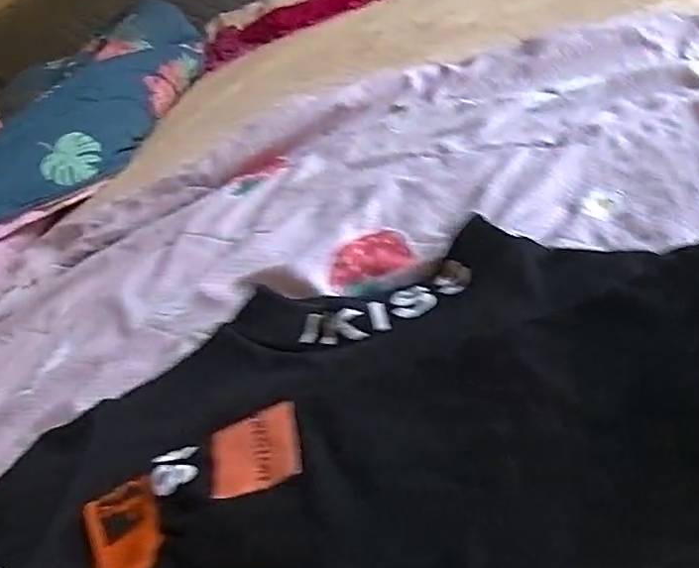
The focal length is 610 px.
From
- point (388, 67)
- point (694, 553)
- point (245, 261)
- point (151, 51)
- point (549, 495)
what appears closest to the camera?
point (694, 553)

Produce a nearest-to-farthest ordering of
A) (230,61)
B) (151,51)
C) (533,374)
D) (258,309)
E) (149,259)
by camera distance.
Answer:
1. (533,374)
2. (258,309)
3. (149,259)
4. (151,51)
5. (230,61)

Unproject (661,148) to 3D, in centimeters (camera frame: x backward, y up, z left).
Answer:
(-37.2, 10.2, -20.5)

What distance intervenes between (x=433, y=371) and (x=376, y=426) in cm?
3.6

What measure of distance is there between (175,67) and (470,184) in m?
1.118

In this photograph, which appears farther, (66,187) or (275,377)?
(66,187)

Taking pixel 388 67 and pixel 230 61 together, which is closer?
pixel 388 67

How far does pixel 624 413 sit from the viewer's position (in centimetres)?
20.7

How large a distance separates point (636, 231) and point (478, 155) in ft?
0.567

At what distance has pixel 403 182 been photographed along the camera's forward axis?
1.493ft

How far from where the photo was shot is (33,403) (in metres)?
0.426

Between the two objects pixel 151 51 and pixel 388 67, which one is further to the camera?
pixel 151 51

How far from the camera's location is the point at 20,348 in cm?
54.0

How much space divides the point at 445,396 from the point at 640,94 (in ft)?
1.148

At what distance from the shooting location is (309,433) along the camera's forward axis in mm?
260

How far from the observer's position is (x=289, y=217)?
487 mm

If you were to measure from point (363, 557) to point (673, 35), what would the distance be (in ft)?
1.897

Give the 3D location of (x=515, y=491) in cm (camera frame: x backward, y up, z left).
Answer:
(-20.3, -7.3, -5.9)

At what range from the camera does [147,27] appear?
1499 mm

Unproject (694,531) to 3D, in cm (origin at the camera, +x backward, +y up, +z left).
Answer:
(-15.9, -7.6, -10.9)

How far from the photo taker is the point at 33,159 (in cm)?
93.5

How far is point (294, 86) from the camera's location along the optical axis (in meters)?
0.965

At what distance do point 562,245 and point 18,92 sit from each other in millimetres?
1809
